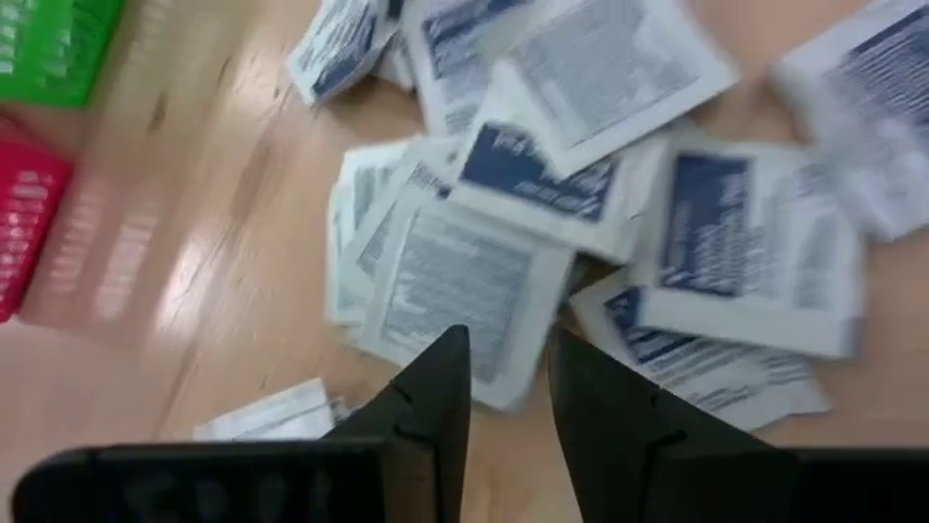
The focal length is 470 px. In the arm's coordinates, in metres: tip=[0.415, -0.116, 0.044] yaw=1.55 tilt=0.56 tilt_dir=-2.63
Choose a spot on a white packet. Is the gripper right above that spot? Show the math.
White packet: at (749, 384)
Going straight down, the gripper lands at: (524, 345)
Error right in the image ≈ 0.054 m
Error up in the image ≈ -0.010 m
Image right, in the arm's axes = (cos(yaw), sin(yaw)) = (cos(1.55), sin(1.55)) = (0.021, 1.000)
Image up, in the arm's axes = (-sin(yaw), cos(yaw)) = (-1.000, 0.021)
Move = error right × image right + error up × image up = 0.054 × (0.021, 1.000) + (-0.010) × (-1.000, 0.021) = (0.011, 0.054) m
Target = tip + move = (0.415, -0.116) + (0.011, 0.054) = (0.426, -0.062) m
Length of the move = √(0.011² + 0.054²) = 0.055 m
Lined up (within 0.02 m)? 0.055 ≥ 0.02, so no
